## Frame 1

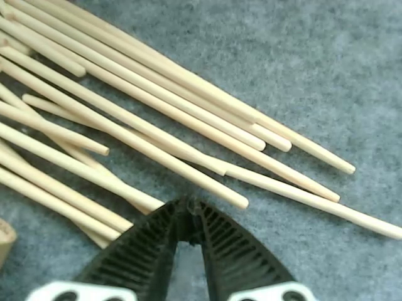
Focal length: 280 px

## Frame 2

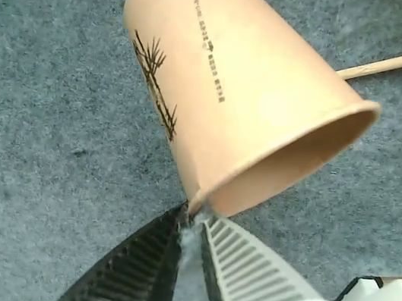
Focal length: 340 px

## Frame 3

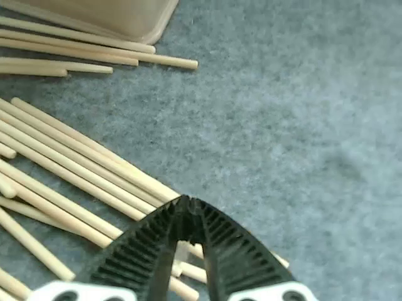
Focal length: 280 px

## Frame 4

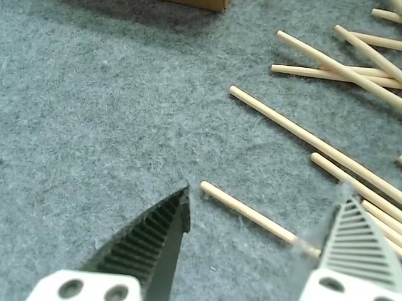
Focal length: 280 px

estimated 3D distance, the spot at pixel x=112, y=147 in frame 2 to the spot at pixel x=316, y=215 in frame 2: 14.4 centimetres
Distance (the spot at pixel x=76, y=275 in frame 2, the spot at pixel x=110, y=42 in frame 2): 18.1 centimetres
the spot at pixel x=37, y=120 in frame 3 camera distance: 17.2 centimetres
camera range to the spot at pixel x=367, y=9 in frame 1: 15.1 centimetres
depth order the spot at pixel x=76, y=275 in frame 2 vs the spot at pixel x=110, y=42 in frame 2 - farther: the spot at pixel x=76, y=275 in frame 2
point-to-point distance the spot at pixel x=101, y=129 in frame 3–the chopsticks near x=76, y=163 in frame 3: 2.6 centimetres
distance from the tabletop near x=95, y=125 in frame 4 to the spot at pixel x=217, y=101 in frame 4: 8.9 centimetres
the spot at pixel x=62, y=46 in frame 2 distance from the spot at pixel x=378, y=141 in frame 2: 20.5 centimetres
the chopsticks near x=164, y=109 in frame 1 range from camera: 13.9 centimetres
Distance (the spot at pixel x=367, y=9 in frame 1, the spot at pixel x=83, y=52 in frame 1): 15.0 centimetres
